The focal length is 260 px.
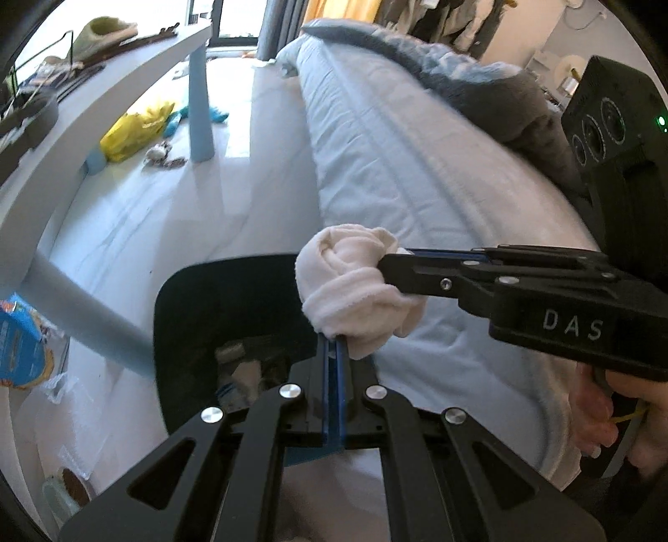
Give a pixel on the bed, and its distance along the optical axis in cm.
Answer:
(418, 167), 22.6 cm

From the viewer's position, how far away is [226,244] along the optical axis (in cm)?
58.9

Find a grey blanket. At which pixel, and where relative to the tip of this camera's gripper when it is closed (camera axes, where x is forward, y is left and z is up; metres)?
(480, 92), offset (0.101, -0.198, 0.282)

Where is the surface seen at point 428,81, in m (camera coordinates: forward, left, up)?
(0.324, -0.167, 0.340)

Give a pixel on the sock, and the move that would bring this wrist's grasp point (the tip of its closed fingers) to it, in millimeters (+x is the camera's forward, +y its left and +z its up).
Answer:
[355, 284], offset (-25, -10, 32)

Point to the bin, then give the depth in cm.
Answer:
(246,367), 45.4 cm

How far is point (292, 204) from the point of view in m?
0.695

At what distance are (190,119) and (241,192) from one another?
302 millimetres

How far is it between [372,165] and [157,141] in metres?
0.894

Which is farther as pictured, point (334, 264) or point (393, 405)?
point (334, 264)

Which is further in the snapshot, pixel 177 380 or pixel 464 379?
pixel 177 380

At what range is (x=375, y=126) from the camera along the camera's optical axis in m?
0.289

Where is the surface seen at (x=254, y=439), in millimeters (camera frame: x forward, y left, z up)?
(53, 20, -41)

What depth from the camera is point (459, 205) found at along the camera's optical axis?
0.617ft

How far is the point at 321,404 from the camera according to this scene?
7.1cm

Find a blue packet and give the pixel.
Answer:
(17,338)

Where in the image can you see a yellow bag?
(134, 129)

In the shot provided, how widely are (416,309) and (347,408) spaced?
0.062 metres

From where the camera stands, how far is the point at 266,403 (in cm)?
6.8

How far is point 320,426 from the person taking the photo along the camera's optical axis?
6.3cm

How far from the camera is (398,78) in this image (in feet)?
1.027

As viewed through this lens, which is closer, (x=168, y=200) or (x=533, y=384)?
(x=533, y=384)
